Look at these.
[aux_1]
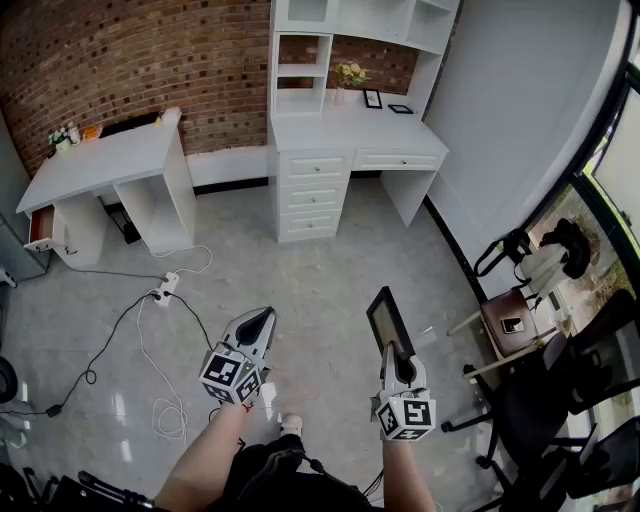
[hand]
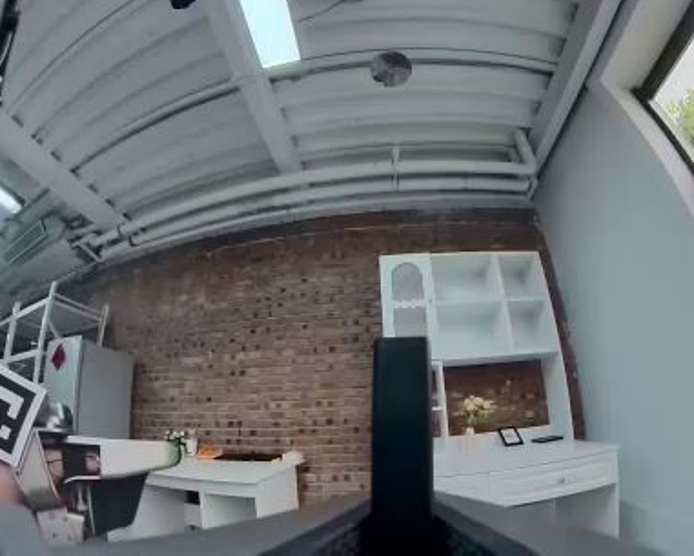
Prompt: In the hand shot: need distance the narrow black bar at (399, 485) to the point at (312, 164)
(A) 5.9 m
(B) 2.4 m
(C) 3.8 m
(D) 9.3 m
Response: (B) 2.4 m

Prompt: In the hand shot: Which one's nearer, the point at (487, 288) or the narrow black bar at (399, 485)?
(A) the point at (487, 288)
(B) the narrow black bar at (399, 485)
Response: (B) the narrow black bar at (399, 485)

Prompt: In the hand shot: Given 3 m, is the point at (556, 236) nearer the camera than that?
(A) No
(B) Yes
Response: (B) Yes

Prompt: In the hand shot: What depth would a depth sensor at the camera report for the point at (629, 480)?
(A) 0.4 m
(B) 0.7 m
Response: (B) 0.7 m

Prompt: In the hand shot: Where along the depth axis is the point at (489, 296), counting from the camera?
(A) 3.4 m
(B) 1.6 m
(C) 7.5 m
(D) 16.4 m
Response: (B) 1.6 m

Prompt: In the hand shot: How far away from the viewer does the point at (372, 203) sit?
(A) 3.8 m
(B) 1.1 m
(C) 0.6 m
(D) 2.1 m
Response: (D) 2.1 m

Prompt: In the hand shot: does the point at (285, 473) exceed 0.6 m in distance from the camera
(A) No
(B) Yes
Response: (B) Yes

